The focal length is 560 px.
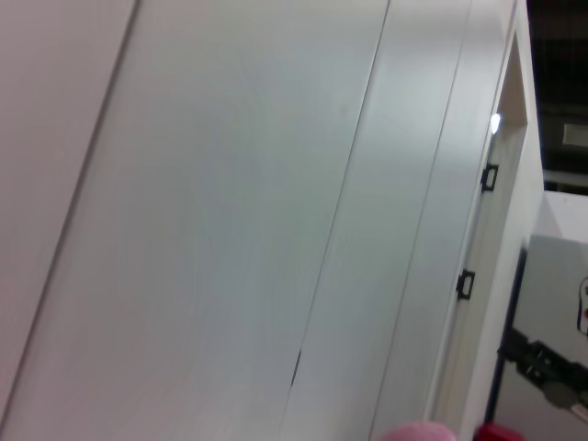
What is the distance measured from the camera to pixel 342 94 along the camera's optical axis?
1.957ft

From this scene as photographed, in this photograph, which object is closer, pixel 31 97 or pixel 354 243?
pixel 31 97

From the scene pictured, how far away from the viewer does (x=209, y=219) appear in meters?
0.456

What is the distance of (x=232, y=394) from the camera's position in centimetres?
55.8

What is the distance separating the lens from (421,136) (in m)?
0.840

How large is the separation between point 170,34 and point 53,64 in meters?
0.091

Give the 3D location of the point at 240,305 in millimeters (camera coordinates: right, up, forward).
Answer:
(-45, -79, 531)

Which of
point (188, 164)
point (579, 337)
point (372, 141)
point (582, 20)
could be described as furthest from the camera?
point (582, 20)

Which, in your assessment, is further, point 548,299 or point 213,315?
point 548,299

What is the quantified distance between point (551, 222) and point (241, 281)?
1709mm

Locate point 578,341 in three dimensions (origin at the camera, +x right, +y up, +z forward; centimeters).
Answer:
(90.6, -37.0, 176.4)

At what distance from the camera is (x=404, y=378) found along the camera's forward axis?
3.383 ft

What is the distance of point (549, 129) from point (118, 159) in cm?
414.0

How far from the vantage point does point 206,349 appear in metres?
0.501

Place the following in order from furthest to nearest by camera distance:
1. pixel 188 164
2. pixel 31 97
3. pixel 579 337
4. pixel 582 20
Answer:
pixel 582 20 → pixel 579 337 → pixel 188 164 → pixel 31 97

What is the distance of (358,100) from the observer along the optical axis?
0.632 m

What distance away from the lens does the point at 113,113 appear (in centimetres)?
34.5

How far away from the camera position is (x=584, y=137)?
3872 mm

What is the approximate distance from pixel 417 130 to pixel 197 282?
48.1 centimetres

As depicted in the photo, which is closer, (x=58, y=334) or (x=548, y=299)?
(x=58, y=334)

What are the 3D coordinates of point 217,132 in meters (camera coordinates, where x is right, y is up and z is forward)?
(-0.055, 0.070, 0.435)

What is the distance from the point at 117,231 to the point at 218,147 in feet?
0.361

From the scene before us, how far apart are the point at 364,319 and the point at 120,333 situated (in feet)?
1.543
